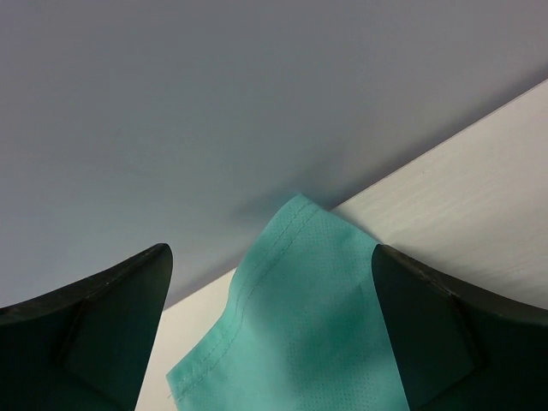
From this vantage point, how far off is the point at (x=214, y=103)? Roughly is fine. Don't use digits.
Answer:
One hundred fifteen millimetres
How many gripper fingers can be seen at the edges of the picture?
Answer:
There are two gripper fingers in view.
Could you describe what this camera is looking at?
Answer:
A piece of teal fabric with a stitched hem lies on a pale, off-white surface. A smooth grey surface fills the upper left of the view, meeting the pale one along a diagonal line. Dark gripper fingers reach in from the lower left and lower right.
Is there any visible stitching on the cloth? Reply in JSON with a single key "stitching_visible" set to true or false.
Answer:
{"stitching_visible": true}
